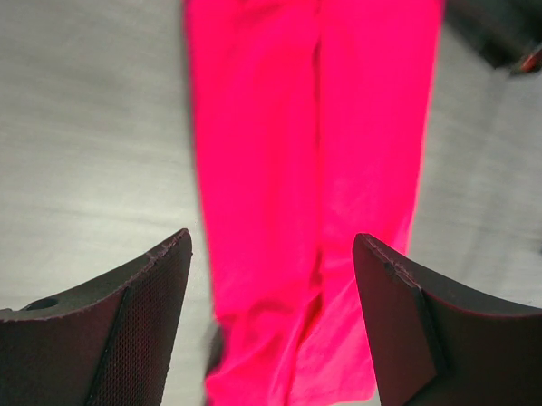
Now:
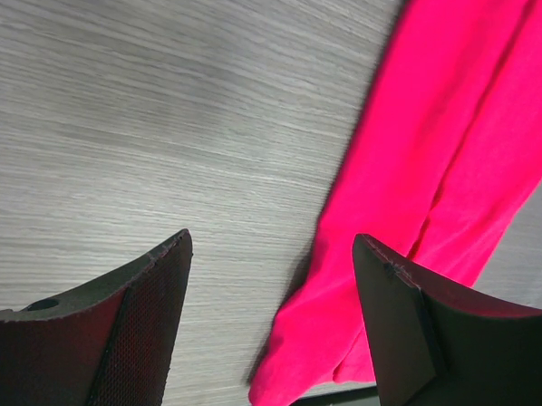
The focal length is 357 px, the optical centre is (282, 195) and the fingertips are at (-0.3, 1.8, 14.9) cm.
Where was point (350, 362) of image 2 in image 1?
[297, 397]
